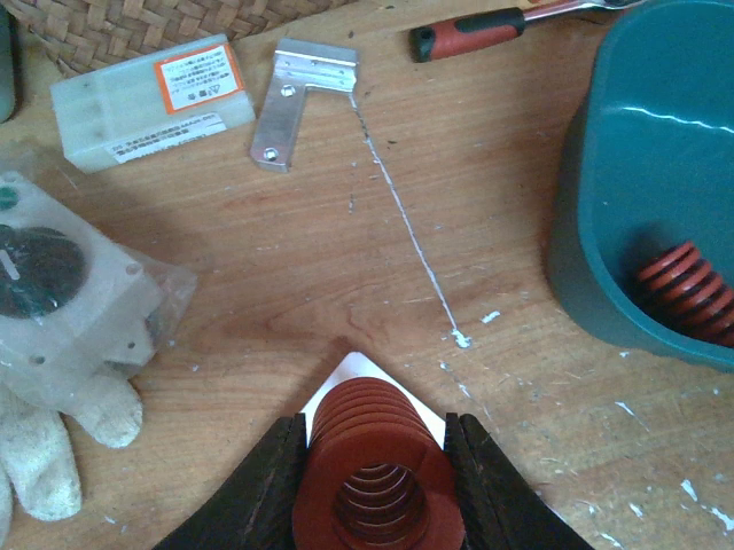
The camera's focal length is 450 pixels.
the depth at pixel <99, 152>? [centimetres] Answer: 22.9 cm
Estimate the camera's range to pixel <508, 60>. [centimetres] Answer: 26.4 cm
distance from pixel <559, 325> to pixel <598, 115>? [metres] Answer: 0.100 m
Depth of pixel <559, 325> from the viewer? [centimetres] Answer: 22.4 cm
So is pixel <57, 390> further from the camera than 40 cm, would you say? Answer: no
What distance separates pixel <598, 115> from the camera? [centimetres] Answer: 17.9 cm
